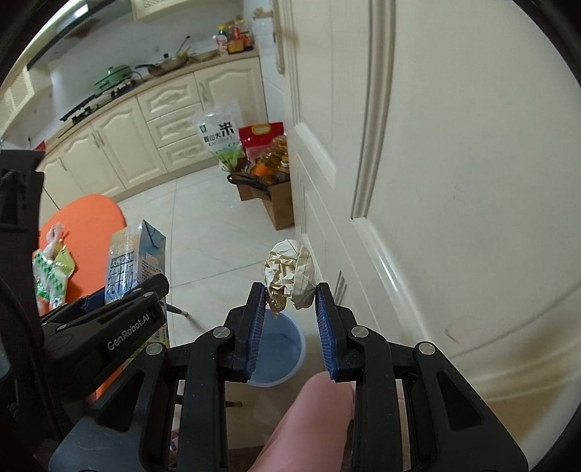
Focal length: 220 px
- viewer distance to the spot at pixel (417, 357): 2.4 inches
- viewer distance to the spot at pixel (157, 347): 2.5 inches
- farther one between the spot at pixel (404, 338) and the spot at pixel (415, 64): the spot at pixel (404, 338)
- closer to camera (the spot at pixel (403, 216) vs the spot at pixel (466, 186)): the spot at pixel (466, 186)
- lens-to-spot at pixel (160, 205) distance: 56.1 inches
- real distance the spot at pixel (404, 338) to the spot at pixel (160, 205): 64.6 inches
